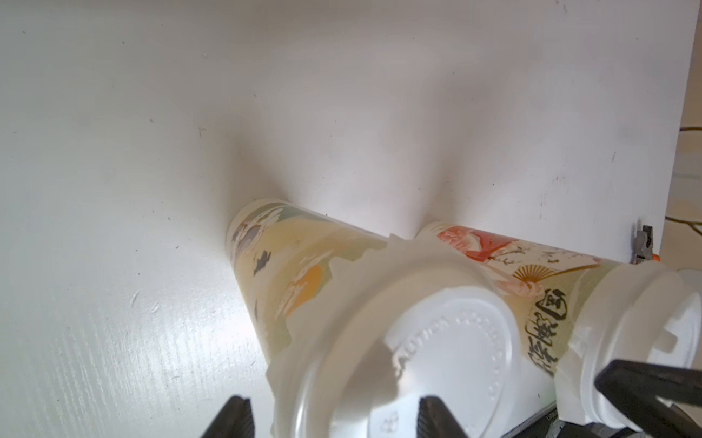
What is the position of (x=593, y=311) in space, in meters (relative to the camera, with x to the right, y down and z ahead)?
(0.128, 0.046, 0.198)

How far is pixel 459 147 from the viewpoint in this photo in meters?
0.337

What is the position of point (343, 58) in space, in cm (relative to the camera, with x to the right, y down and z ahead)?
(-0.6, -11.0, 26.2)

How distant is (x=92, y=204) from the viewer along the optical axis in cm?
20.5

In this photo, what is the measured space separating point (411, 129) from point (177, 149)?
18.3 cm

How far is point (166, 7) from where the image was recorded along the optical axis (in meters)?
0.203

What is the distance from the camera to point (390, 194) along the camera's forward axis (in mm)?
308

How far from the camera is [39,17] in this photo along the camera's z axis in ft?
0.580

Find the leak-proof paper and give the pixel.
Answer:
[358, 261]

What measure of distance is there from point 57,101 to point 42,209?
0.056 m

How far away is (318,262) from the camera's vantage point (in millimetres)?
139

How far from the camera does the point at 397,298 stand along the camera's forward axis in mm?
112

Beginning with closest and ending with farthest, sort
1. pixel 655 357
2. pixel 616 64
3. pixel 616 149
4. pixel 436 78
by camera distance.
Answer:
pixel 655 357, pixel 436 78, pixel 616 64, pixel 616 149

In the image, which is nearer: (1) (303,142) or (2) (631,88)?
(1) (303,142)

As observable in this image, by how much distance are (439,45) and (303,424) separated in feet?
0.947

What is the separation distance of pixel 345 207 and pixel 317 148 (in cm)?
5.0

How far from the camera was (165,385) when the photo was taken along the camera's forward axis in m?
0.249

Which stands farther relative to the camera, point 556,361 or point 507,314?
point 556,361
